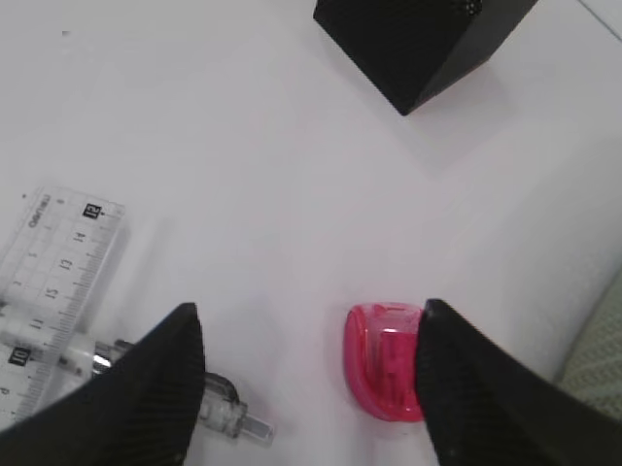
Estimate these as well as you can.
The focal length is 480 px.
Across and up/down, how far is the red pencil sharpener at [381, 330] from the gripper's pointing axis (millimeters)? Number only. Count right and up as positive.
(27, -36)
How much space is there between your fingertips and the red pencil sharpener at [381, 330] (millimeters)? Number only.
59
